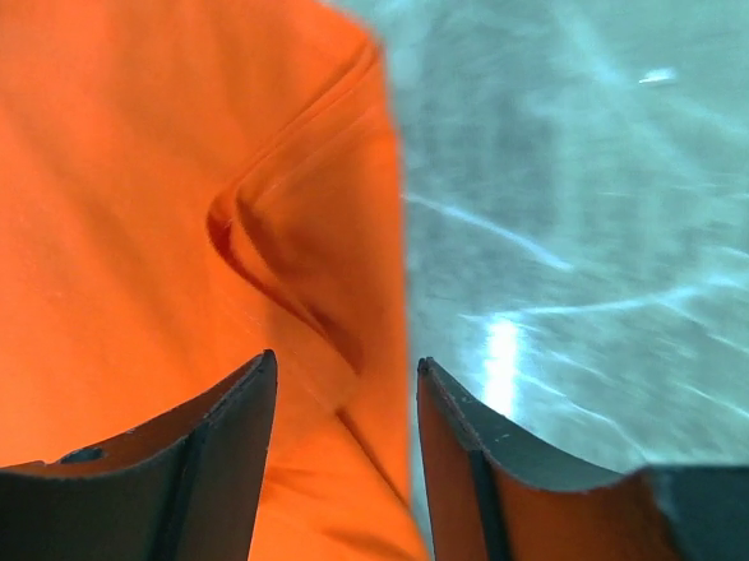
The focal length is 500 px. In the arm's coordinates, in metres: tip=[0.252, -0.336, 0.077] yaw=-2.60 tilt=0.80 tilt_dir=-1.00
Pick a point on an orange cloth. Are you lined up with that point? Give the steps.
Orange cloth: pixel (181, 209)
Where the gripper would land if lowered vertically: (356, 340)
Gap right in the image ≈ -0.072 m
Gap up in the image ≈ 0.053 m
Image right, in the arm's axes = (cos(yaw), sin(yaw)) = (cos(-2.60), sin(-2.60)) = (-0.857, -0.516)
Image up, in the arm's axes = (-sin(yaw), cos(yaw)) = (0.516, -0.857)
Move = gap right × image right + gap up × image up = -0.072 × (-0.857, -0.516) + 0.053 × (0.516, -0.857) = (0.089, -0.008) m
Target = tip + move = (0.252, -0.336) + (0.089, -0.008) = (0.341, -0.344) m
Length of the move = √(0.089² + (-0.008)²) = 0.089 m
Lined up (within 0.02 m)? 0.089 ≥ 0.02, so no
